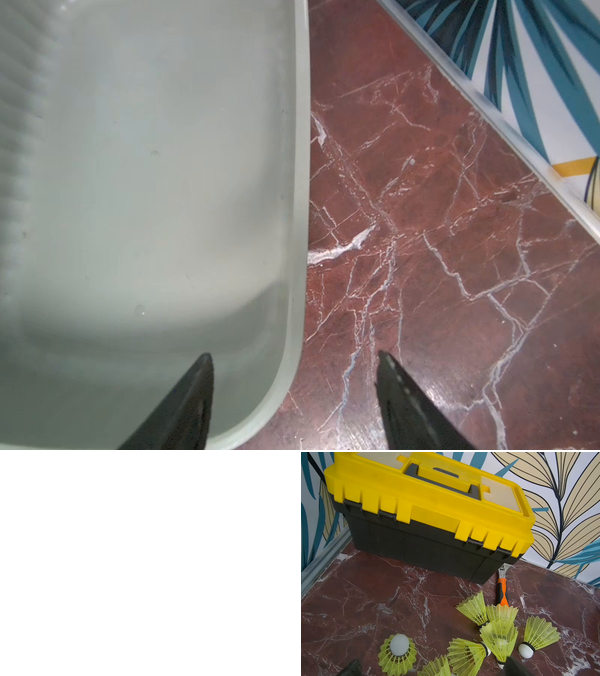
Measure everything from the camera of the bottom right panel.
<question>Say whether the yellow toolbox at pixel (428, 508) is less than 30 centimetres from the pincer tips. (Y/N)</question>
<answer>Y.</answer>
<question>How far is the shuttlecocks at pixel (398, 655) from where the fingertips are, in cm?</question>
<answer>11.7</answer>
